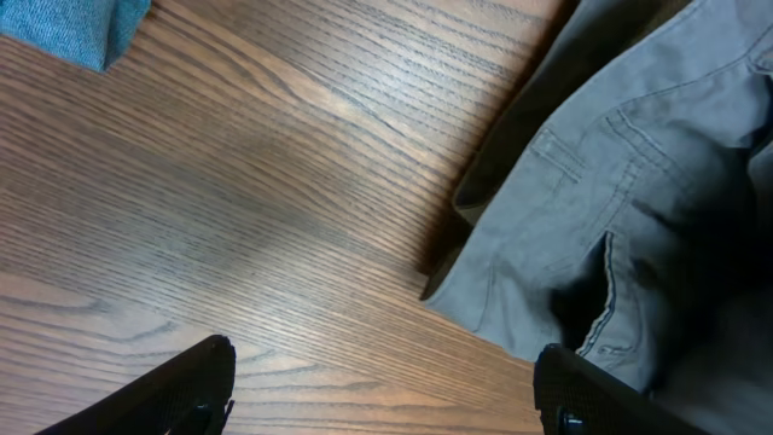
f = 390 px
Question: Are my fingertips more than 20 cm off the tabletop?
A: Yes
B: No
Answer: B

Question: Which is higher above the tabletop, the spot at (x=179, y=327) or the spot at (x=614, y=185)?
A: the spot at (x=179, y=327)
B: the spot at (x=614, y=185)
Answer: B

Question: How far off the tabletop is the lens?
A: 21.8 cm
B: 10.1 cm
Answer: A

